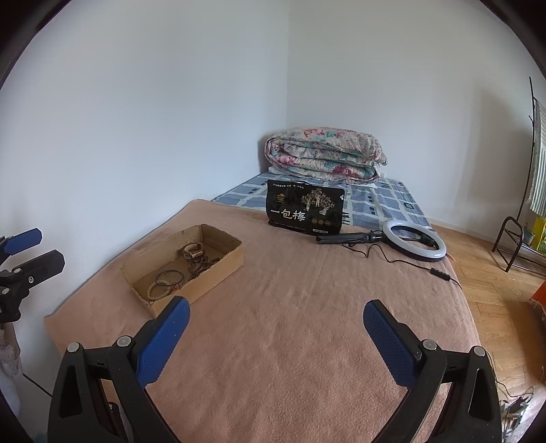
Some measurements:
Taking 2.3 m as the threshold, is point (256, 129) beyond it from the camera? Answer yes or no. No
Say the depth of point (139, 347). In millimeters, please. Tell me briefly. Point (139, 347) sits 63 mm from the camera.
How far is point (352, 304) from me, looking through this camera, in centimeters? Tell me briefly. Point (352, 304) is at a depth of 39.6 cm.
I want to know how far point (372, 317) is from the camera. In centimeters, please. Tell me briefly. From the lens, point (372, 317) is about 9.8 cm away.
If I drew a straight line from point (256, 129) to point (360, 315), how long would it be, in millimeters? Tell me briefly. Measured in 3D, the distance from point (256, 129) to point (360, 315) is 1174 mm.
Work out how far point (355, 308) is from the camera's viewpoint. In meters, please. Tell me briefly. Measured from the camera, point (355, 308) is 0.383 m away.
